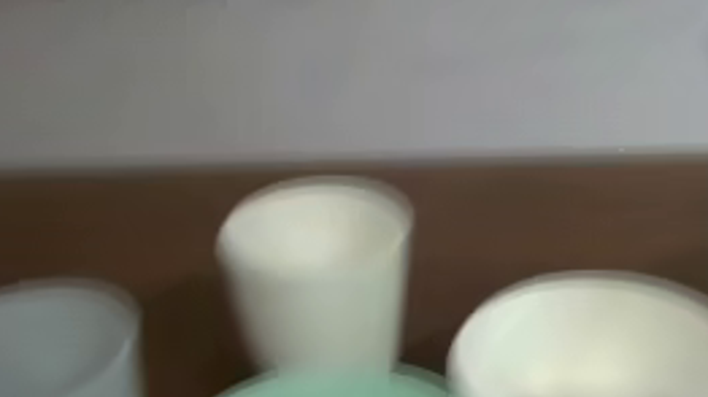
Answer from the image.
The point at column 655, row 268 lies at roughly 474 mm from the camera.
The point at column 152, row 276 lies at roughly 510 mm from the camera.
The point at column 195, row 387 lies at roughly 412 mm from the camera.
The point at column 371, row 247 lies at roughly 379 mm from the camera.
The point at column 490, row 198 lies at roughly 570 mm from the camera.
